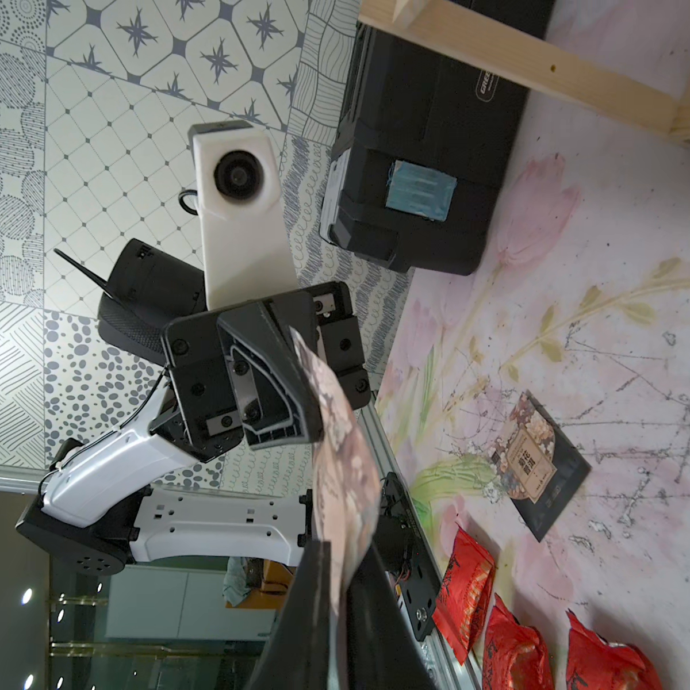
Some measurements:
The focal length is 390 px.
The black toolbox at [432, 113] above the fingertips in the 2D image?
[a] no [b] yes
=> b
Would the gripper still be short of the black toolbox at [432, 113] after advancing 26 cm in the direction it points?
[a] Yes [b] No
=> a
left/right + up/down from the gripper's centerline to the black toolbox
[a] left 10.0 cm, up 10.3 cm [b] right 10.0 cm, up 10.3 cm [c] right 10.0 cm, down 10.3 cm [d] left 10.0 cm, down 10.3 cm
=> b
